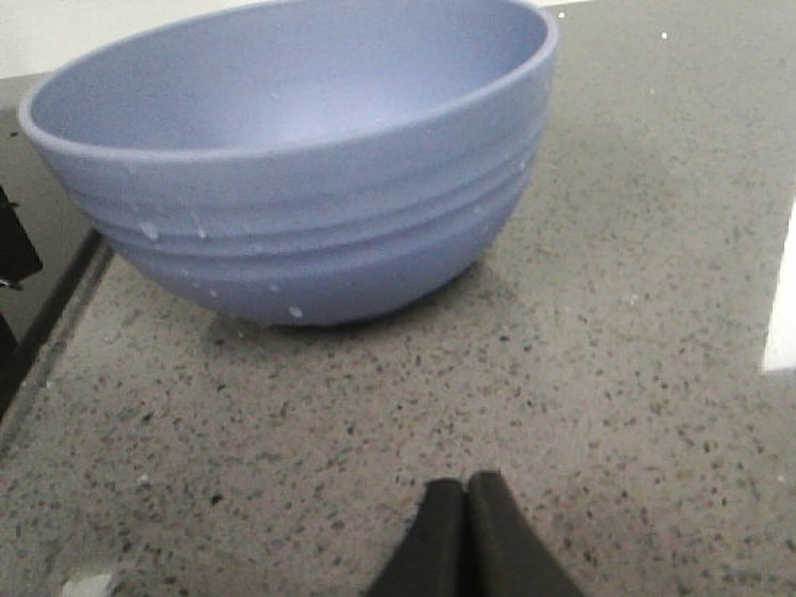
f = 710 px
how far to the light blue bowl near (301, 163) from gripper tips in each direction
(1) 0.036 metres to the left, 0.052 metres down and 0.055 metres forward
(2) 0.036 metres to the right, 0.052 metres up and 0.055 metres forward
(3) 0.036 metres to the left, 0.052 metres up and 0.055 metres forward
(4) 0.036 metres to the right, 0.052 metres down and 0.055 metres forward
(3) 0.036 metres to the left, 0.052 metres up and 0.055 metres forward
